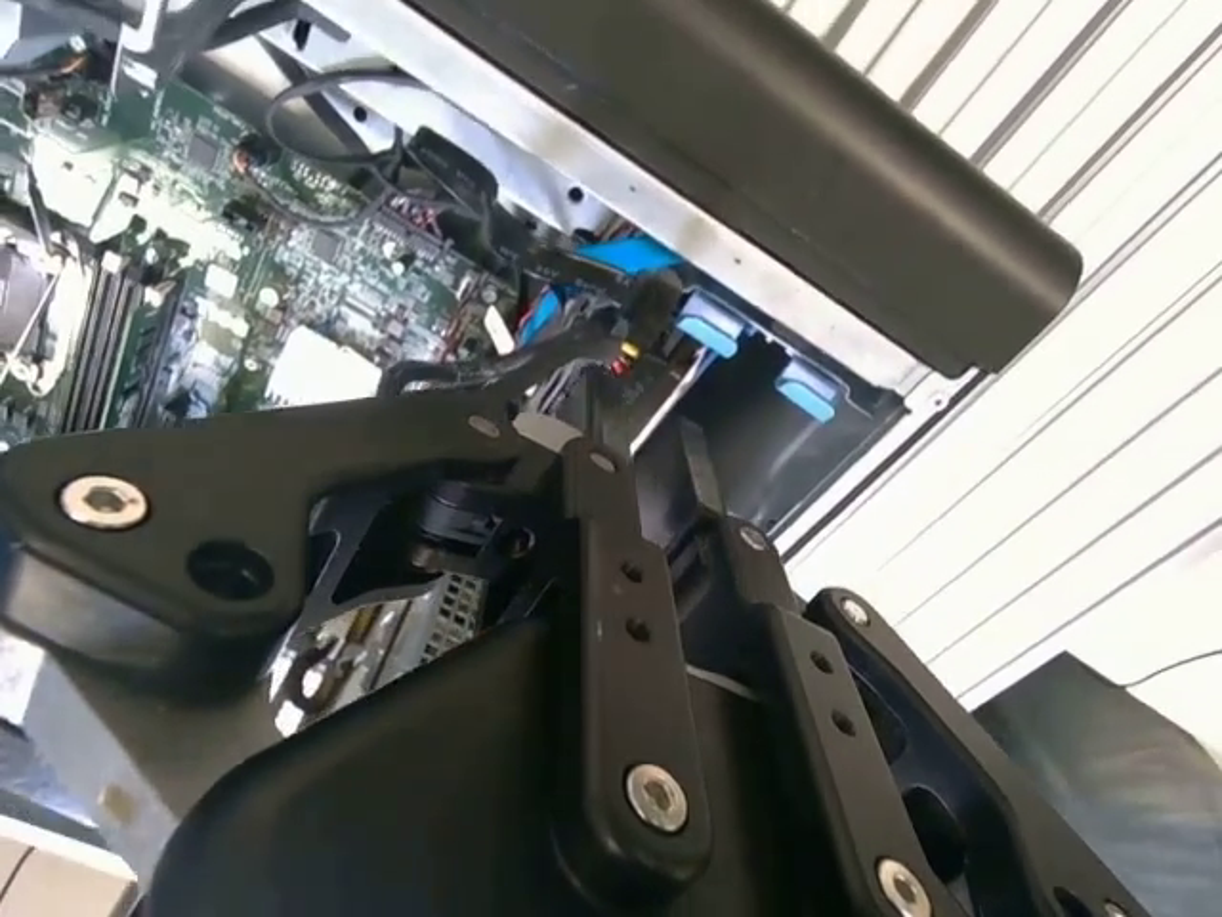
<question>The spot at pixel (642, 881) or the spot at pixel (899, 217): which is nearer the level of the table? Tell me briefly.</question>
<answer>The spot at pixel (899, 217) is lower.</answer>
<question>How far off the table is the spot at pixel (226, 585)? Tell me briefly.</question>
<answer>It's 0.275 m up.</answer>
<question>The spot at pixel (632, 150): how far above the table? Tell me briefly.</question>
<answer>It's 0.156 m up.</answer>
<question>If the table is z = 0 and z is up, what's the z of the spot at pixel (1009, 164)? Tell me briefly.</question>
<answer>It's 0.000 m up.</answer>
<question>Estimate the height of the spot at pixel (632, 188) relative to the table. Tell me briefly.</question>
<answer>Its height is 0.156 m.</answer>
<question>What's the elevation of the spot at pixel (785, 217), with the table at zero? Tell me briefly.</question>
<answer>Its height is 0.157 m.</answer>
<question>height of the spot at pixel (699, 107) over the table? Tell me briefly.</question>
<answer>Its height is 0.156 m.</answer>
